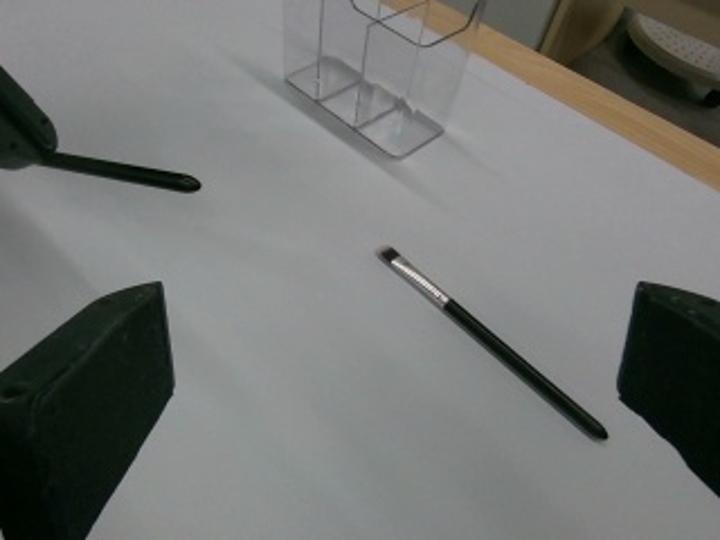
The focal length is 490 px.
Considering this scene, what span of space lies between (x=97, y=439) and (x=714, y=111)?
2.000 m

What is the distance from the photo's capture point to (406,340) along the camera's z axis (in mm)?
262

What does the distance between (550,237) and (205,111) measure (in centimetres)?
25.8

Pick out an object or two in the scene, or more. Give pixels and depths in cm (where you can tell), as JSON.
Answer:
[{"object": "stick", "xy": [120, 174], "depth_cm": 19.6}, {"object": "silver ferrule", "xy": [419, 280], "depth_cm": 28.4}, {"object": "clear compartment box", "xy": [381, 68]}]

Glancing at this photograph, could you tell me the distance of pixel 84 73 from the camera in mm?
365

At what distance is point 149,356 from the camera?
81 millimetres

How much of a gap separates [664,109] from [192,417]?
1.795 meters

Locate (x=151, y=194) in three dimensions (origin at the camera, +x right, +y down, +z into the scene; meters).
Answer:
(-0.130, -0.047, 0.302)

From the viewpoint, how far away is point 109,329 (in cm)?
7.0

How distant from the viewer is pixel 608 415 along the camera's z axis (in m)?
0.250

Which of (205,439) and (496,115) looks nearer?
(205,439)

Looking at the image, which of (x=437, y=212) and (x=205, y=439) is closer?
(x=205, y=439)

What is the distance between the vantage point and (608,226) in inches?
13.14

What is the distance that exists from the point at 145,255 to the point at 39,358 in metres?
0.225

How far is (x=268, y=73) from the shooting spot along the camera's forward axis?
1.294ft

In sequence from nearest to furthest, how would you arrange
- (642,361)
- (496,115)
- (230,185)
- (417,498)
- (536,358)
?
(642,361)
(417,498)
(536,358)
(230,185)
(496,115)

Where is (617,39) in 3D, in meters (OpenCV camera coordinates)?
(0.949, -0.851, 1.807)

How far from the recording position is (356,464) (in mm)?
220
